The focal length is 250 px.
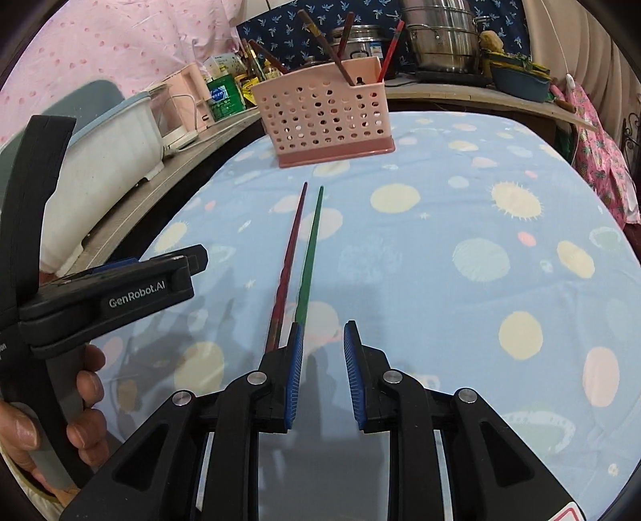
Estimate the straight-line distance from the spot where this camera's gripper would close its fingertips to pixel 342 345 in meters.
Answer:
0.030

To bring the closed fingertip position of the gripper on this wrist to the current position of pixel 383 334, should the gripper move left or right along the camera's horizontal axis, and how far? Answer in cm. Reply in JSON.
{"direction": "right", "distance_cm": 3.8}

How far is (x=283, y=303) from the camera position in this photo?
188mm

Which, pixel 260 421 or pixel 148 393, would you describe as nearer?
pixel 260 421

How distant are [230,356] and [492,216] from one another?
0.257m

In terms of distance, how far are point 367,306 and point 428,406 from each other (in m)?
0.109

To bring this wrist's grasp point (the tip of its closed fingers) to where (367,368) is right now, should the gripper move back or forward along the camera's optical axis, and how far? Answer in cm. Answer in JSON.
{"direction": "back", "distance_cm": 4.5}

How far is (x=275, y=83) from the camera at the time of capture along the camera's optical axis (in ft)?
0.870

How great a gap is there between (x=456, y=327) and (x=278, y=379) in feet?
0.386

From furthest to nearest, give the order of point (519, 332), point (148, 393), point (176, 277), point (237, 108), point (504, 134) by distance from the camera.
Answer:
point (237, 108) > point (504, 134) > point (148, 393) > point (519, 332) > point (176, 277)

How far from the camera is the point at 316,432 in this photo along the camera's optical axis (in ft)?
0.393

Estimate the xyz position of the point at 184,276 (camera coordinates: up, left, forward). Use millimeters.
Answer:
(-3, 61, 97)

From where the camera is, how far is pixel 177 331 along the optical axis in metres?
0.198

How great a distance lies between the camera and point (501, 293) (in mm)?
142

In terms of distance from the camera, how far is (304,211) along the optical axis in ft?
0.872

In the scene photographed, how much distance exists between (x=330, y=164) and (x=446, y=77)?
26.90 inches

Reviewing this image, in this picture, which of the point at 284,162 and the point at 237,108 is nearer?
the point at 284,162

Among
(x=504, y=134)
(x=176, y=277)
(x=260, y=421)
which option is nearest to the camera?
(x=260, y=421)

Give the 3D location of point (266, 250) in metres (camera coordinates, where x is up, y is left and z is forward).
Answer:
(0.019, 0.055, 0.239)

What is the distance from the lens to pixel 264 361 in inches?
3.52

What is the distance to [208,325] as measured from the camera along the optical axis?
0.634 feet

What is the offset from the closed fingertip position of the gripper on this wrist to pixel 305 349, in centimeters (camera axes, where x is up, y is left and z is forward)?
(-1.6, 1.2, 2.9)

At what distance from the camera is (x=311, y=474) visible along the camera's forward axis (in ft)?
0.335

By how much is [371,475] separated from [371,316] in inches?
4.05

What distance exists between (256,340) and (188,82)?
81.6 cm

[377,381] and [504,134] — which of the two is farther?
[504,134]

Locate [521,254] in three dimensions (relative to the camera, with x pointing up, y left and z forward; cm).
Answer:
(1.2, -16.4, 15.6)
